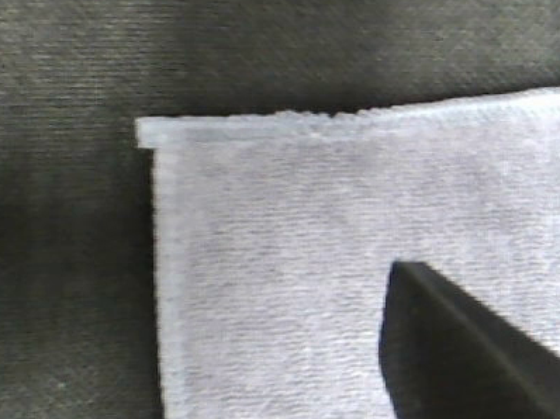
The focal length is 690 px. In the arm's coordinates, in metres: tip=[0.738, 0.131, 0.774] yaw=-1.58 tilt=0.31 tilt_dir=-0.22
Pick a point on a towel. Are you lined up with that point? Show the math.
Towel: at (289, 211)
Where the gripper would land: (167, 264)
Gap right in the image ≈ 0.027 m
Gap up in the image ≈ 0.011 m
Image right, in the arm's axes = (cos(yaw), sin(yaw)) = (cos(-1.58), sin(-1.58)) = (-0.009, -1.000)
Image up, in the arm's axes = (-sin(yaw), cos(yaw)) = (1.000, -0.009)
Move = gap right × image right + gap up × image up = 0.027 × (-0.009, -1.000) + 0.011 × (1.000, -0.009) = (0.011, -0.027) m
Target = tip + move = (0.738, 0.131) + (0.011, -0.027) = (0.749, 0.104) m
Distance to move = √(0.011² + (-0.027)²) = 0.029 m
Lined up (within 0.02 m)? 0.029 ≥ 0.02, so no
